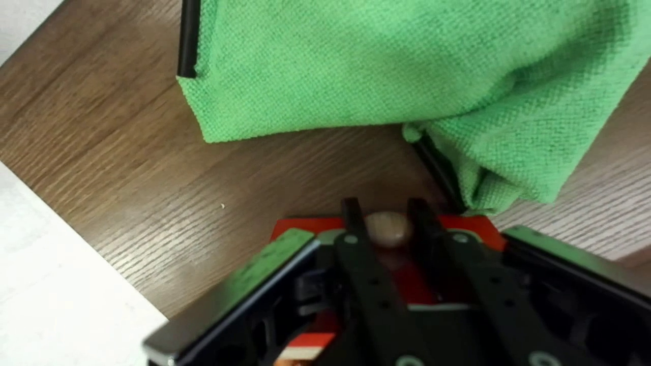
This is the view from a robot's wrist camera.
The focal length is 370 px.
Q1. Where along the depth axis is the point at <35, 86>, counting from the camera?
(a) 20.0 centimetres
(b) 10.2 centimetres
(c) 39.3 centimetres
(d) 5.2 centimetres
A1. (a) 20.0 centimetres

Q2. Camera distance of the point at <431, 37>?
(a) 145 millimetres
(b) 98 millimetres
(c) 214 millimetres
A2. (a) 145 millimetres

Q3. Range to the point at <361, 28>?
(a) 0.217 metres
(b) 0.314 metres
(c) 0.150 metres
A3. (c) 0.150 metres

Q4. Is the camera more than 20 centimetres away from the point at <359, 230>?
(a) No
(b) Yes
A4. (a) No

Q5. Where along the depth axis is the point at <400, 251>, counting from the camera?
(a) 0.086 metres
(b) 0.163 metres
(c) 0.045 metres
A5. (b) 0.163 metres

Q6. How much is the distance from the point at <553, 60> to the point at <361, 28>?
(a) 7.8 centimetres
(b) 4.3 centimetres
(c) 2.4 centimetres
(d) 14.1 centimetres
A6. (a) 7.8 centimetres

